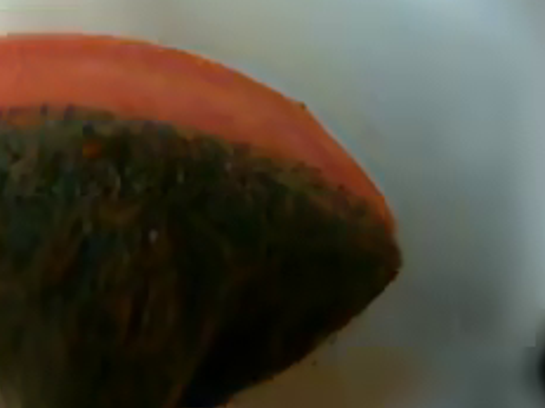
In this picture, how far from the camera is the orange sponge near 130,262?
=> About 77 millimeters from the camera.
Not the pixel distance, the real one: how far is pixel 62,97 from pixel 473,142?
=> Best guess: 73 millimeters.
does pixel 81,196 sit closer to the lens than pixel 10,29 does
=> yep
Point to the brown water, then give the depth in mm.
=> I don't see the brown water anywhere in the frame.
